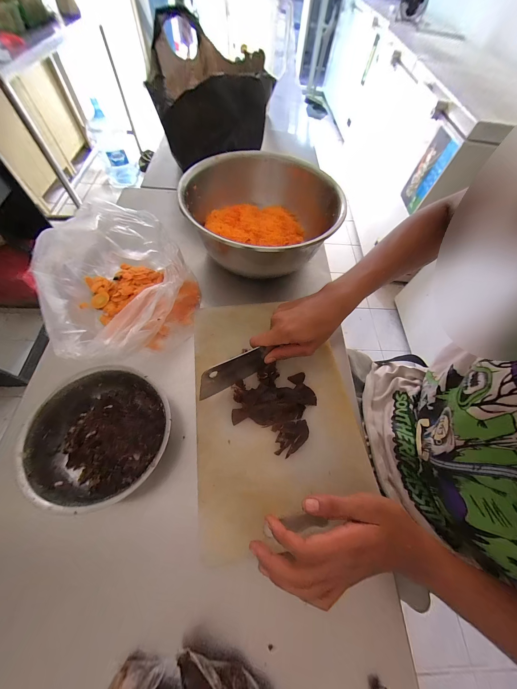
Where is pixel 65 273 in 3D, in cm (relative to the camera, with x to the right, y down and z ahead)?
(-31.4, -11.5, 37.8)

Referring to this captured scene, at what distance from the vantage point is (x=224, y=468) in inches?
11.84

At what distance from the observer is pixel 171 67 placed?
0.52m

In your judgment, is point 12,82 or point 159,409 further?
point 12,82

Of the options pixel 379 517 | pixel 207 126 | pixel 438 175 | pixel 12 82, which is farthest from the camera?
pixel 12 82

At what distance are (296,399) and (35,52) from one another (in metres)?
2.24

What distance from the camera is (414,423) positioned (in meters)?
0.39

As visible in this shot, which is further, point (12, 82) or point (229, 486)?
point (12, 82)

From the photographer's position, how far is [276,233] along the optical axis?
489 mm

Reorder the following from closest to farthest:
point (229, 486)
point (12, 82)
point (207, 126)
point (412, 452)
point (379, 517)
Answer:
point (379, 517), point (229, 486), point (412, 452), point (207, 126), point (12, 82)

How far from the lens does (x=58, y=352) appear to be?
0.30m

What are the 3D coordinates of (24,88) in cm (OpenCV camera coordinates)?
(-133.2, -145.8, 132.6)

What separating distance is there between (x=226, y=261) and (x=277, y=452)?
0.33 meters

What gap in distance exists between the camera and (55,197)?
1518 millimetres

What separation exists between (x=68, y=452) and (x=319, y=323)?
363 mm

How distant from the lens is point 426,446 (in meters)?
0.32

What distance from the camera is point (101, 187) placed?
5.737 feet

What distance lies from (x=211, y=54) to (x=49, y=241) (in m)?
0.53

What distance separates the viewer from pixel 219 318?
0.41 m

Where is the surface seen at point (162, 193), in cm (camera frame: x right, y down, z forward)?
(-24.1, -38.0, 58.6)

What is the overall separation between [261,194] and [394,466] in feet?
1.92

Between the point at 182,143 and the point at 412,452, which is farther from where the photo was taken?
the point at 182,143

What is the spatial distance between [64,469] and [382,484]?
0.45 metres
